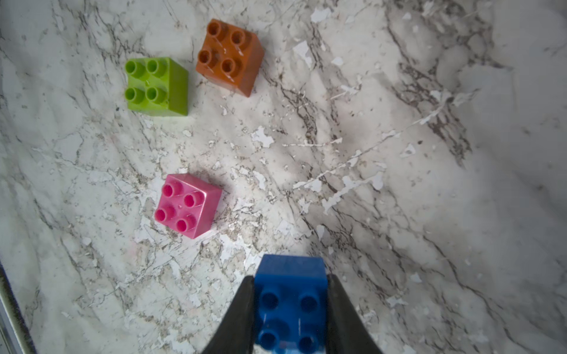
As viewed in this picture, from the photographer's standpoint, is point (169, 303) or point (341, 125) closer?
point (341, 125)

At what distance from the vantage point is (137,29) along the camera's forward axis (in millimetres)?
152

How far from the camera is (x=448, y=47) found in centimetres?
11.9

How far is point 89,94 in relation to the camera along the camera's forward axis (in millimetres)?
161

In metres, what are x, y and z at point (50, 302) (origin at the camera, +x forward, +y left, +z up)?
(0.176, 0.208, -0.105)

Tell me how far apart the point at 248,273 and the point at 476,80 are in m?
0.186

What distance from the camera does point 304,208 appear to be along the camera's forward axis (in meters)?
0.136

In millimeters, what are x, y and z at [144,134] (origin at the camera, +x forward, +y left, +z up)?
(155, 109, 30)

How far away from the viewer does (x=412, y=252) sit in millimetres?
126

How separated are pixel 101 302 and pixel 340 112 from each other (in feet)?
0.785

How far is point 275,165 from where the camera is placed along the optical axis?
0.139 meters

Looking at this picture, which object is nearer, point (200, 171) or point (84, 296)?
point (200, 171)

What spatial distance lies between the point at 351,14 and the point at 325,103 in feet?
0.178

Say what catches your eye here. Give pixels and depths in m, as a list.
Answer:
- marble table (399, 215): 0.127 m
- dark blue brick (289, 310): 0.079 m

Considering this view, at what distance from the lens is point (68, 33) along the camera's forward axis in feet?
0.532

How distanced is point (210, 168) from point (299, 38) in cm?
10.4

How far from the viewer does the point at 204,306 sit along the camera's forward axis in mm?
152
